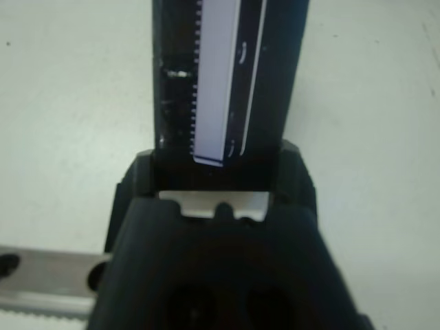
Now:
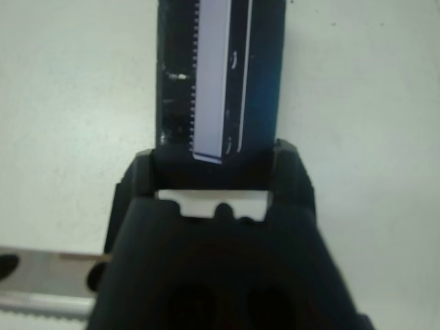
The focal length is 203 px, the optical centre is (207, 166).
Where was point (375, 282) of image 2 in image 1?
[381, 264]
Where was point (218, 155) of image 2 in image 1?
moved
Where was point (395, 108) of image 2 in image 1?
[395, 108]
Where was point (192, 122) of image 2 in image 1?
moved
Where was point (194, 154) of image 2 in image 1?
moved
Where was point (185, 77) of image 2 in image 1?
moved
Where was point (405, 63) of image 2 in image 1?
[404, 74]
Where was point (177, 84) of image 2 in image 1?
moved
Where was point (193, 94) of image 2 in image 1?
moved
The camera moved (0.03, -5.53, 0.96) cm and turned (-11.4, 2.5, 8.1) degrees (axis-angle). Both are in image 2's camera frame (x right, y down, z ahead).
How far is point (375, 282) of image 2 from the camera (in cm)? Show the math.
Same point in image 1: (381, 264)
Lens distortion: small
With the camera's turn undone = (381, 264) rotated by (11.4, -2.5, -8.1) degrees = (365, 194)
Shift in y = 194 - 282 = -88 px
Pixels from centre = 194 - 166 = 28 px
Depth = (focal length * move down - pixels from centre * move ahead) / shift = (203 * (-5.53) - 28 * 0.96) / (-88) = (-1122.59 - 26.88) / (-88) = -1149.47 / (-88) = 13.1 cm
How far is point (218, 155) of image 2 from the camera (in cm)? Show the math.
Same point in image 1: it moved, so can't triangulate
Depth ≈ 9.6 cm
